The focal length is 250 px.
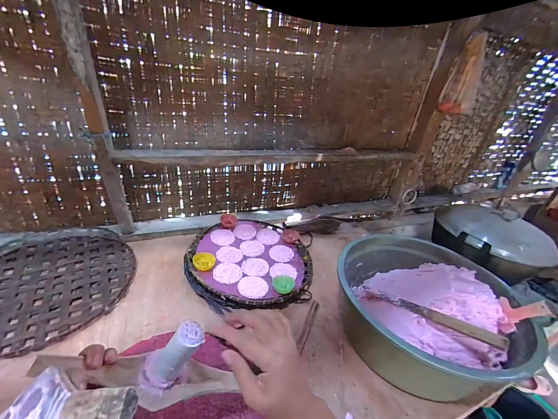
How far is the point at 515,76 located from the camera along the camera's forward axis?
3.844 ft

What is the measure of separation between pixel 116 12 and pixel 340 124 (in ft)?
2.841

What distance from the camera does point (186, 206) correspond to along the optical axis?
103.1 cm

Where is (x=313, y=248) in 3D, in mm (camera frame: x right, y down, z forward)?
(130, 148, 954)

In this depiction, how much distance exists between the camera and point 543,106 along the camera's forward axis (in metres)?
1.375

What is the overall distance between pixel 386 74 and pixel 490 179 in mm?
1126

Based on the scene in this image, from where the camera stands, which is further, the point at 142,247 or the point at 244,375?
the point at 142,247

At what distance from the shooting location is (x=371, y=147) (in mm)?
1229

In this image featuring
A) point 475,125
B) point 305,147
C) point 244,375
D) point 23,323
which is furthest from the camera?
point 475,125

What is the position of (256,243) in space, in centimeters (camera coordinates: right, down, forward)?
(-7.8, 11.6, 86.3)

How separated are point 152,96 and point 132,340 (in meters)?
0.733

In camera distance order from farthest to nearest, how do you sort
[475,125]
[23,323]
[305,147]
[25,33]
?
[475,125] → [305,147] → [25,33] → [23,323]

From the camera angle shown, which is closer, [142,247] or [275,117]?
[142,247]

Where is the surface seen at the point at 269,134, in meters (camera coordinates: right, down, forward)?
(-0.039, -0.300, 1.003)

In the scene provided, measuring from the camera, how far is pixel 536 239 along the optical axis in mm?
916

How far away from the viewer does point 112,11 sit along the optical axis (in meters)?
0.712

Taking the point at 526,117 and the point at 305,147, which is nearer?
the point at 305,147

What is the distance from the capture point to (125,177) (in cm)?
89.4

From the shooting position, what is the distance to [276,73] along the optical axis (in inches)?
36.75

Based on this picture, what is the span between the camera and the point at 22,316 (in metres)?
0.559

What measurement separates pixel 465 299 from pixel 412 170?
0.853m

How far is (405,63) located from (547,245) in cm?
86.1

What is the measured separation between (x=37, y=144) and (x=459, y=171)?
1.939 metres
